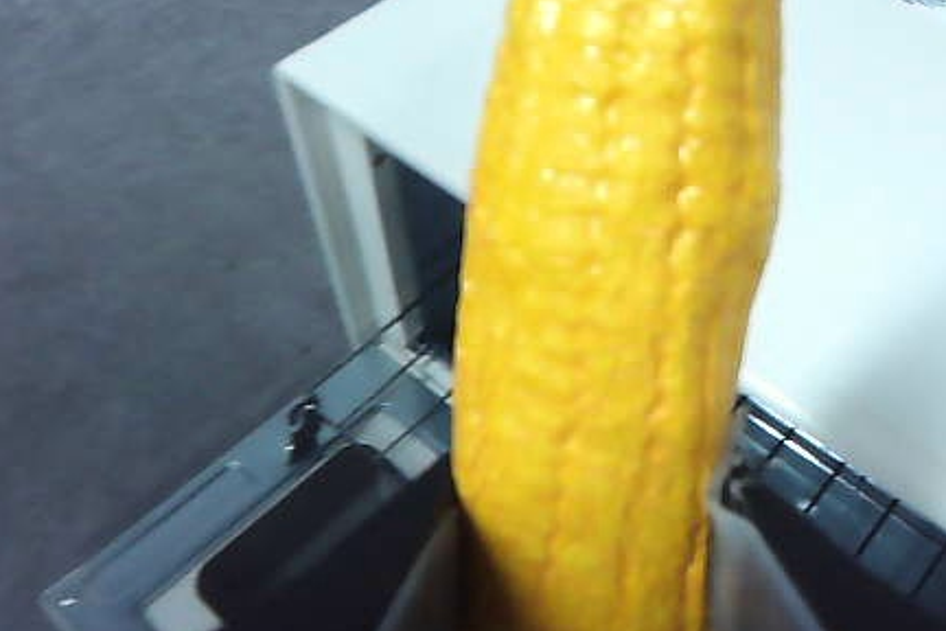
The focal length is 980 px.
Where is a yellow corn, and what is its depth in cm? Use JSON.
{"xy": [618, 270], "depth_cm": 10.0}
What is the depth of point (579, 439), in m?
0.105
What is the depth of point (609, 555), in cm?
10.8
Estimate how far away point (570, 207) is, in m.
0.099
